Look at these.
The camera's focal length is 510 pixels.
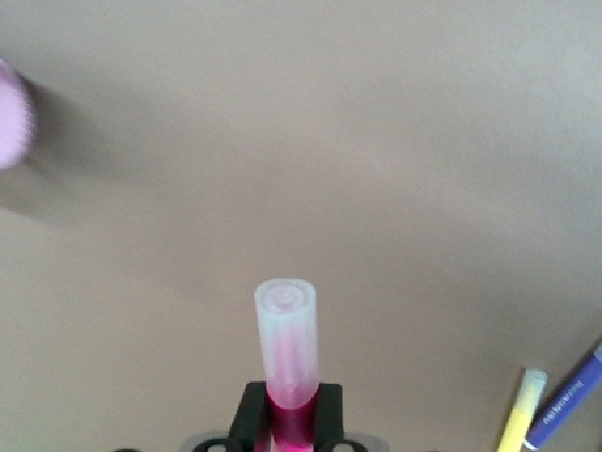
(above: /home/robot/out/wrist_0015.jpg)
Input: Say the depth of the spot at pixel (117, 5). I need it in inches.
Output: Measured from the camera, the spot at pixel (117, 5) is 11.7 inches away.
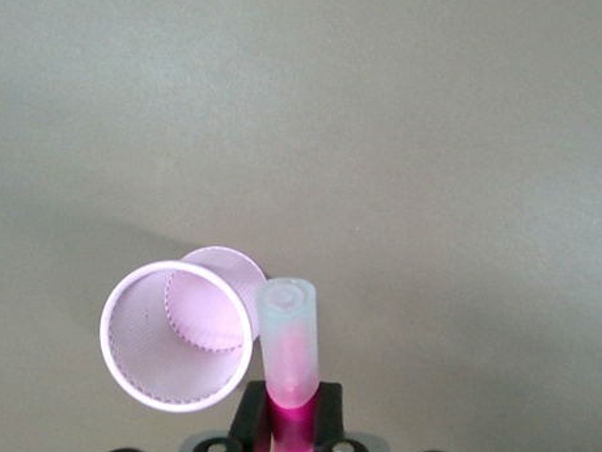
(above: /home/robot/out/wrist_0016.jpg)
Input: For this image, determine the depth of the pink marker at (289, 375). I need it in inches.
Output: The pink marker at (289, 375) is at a depth of 5.5 inches.
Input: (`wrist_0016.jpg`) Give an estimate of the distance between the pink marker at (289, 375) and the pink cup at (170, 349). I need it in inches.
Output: In the real scene, the pink marker at (289, 375) and the pink cup at (170, 349) are separated by 9.4 inches, point to point.
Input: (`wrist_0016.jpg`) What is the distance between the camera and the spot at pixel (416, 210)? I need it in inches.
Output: The distance between the lens and the spot at pixel (416, 210) is 14.5 inches.
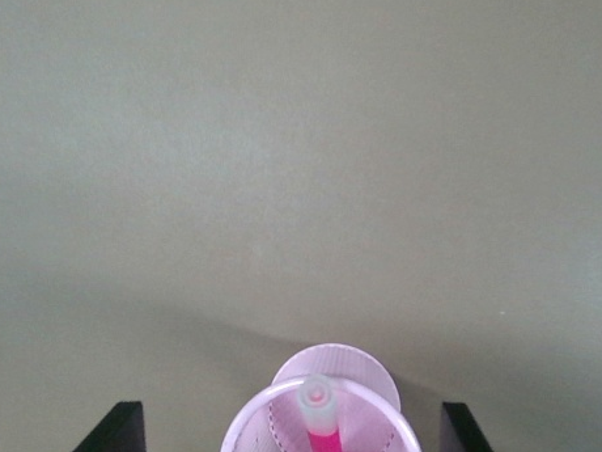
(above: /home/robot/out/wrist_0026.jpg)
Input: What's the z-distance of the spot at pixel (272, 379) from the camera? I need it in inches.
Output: The distance from the camera to the spot at pixel (272, 379) is 12.1 inches.
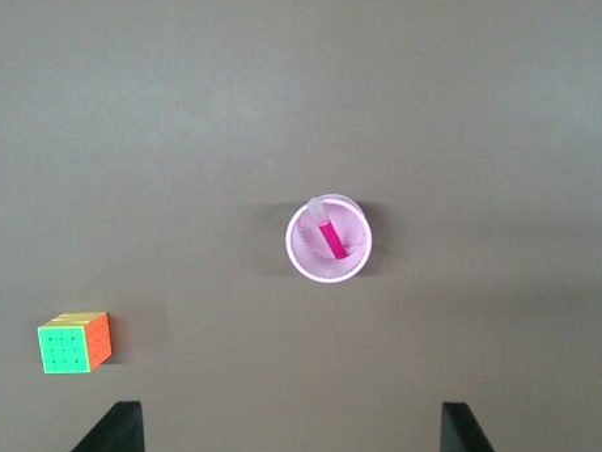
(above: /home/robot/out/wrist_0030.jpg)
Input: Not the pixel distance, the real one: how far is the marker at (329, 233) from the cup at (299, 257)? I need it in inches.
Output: The marker at (329, 233) and the cup at (299, 257) are 1.7 inches apart.
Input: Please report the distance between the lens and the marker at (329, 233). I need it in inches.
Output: The distance between the lens and the marker at (329, 233) is 21.9 inches.
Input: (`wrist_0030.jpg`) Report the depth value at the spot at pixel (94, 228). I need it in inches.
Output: The camera's distance to the spot at pixel (94, 228) comes out to 26.0 inches.
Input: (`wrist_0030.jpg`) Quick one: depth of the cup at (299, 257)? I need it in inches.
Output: From where the picture was taken, the cup at (299, 257) is about 22.0 inches away.
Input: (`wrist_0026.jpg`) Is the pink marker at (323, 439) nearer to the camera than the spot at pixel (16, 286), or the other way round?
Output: When the spot at pixel (16, 286) and the pink marker at (323, 439) are compared by distance to the camera, the closer is the pink marker at (323, 439).
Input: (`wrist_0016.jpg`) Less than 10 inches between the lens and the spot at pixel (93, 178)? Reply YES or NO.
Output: NO
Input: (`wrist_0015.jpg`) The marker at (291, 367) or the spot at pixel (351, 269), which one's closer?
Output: Of the marker at (291, 367) and the spot at pixel (351, 269), the one nearer the lens is the marker at (291, 367).
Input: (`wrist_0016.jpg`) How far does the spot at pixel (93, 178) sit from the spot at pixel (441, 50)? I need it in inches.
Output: The direct distance between the spot at pixel (441, 50) and the spot at pixel (93, 178) works out to 10.7 inches.
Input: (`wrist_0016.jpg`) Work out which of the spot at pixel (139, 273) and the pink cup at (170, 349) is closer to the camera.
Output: When the spot at pixel (139, 273) and the pink cup at (170, 349) are compared by distance to the camera, the closer is the spot at pixel (139, 273).
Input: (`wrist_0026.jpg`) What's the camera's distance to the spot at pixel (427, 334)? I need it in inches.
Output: The image puts the spot at pixel (427, 334) at a depth of 11.8 inches.
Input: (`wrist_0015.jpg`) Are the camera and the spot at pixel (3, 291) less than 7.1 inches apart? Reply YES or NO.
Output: NO
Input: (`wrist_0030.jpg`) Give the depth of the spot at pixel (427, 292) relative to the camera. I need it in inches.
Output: From where the picture was taken, the spot at pixel (427, 292) is about 24.6 inches away.
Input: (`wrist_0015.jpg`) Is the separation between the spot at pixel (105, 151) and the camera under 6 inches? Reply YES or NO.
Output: NO
